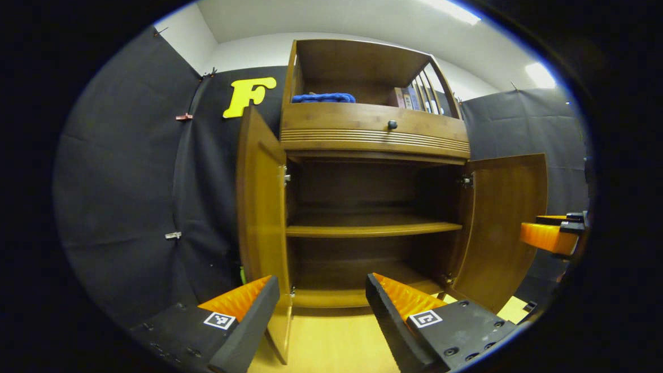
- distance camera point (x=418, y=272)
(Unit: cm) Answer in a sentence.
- The camera is separated from point (x=418, y=272) by 62.4 cm.
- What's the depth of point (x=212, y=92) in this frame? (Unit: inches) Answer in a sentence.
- Point (x=212, y=92) is at a depth of 30.6 in.
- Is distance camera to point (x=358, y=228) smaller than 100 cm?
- yes
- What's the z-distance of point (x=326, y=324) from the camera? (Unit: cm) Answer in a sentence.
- The camera sees point (x=326, y=324) at a depth of 43.6 cm.
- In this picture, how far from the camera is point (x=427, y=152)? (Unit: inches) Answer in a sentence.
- Looking through the camera, point (x=427, y=152) is about 17.2 in away.
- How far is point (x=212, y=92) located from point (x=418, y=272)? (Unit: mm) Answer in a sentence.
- Point (x=212, y=92) and point (x=418, y=272) sit about 1536 mm from each other.
